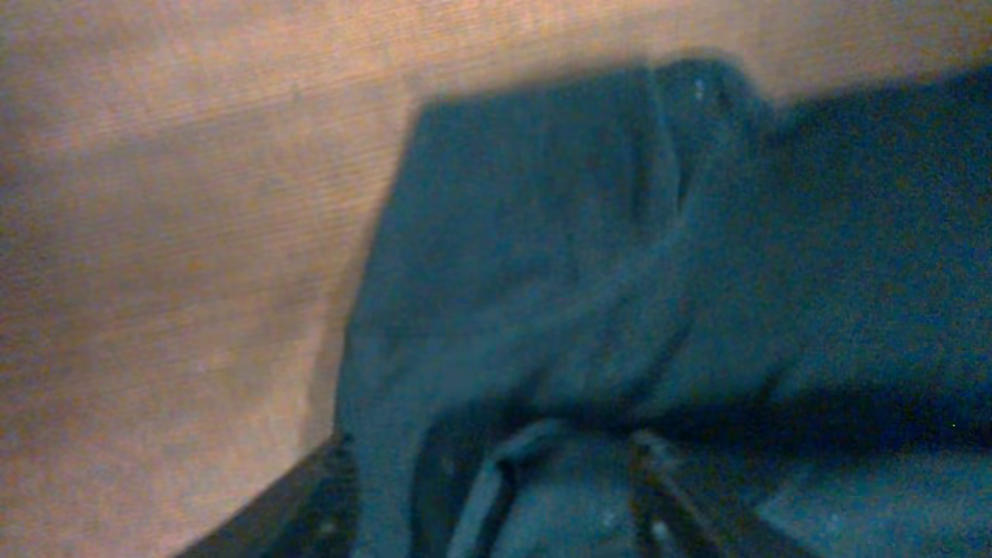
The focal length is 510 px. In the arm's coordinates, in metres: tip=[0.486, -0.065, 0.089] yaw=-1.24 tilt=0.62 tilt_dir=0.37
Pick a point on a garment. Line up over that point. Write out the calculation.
Garment: at (679, 261)
Spot straight below the gripper: (501, 411)
Error right in the image: about 0.070 m
Error up in the image: about 0.059 m
Image right, in the arm's axes = (cos(yaw), sin(yaw)) = (cos(-1.24), sin(-1.24)) = (0.325, -0.946)
Image up, in the arm's axes = (-sin(yaw), cos(yaw)) = (0.946, 0.325)
Move = error right * image right + error up * image up = 0.070 * (0.325, -0.946) + 0.059 * (0.946, 0.325) = (0.079, -0.047) m
Goal = tip + move = (0.486, -0.065) + (0.079, -0.047) = (0.565, -0.112) m
Distance to move = sqrt(0.079^2 + (-0.047)^2) = 0.092 m
Already lined up (within 0.02 m)? 0.092 >= 0.02, so no
